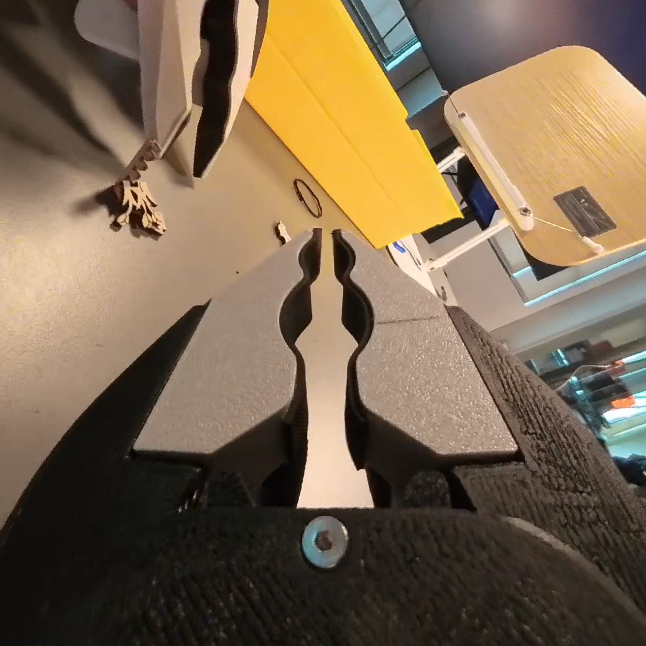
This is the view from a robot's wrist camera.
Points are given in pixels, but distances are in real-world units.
[request] distance between the spot at (50,24) and the spot at (574,23)?
[reply] Around 162.3 cm, point to point.
[request] distance from the spot at (574,16) to the spot at (539,393)?
[reply] I get 166.6 cm.
[request] What's the distance to the spot at (574,16) from the camera position?
[reply] About 114.1 cm from the camera.
[request] Compared with the spot at (540,242), is the spot at (574,23) farther from the camera? Yes or no?
[reply] Yes.
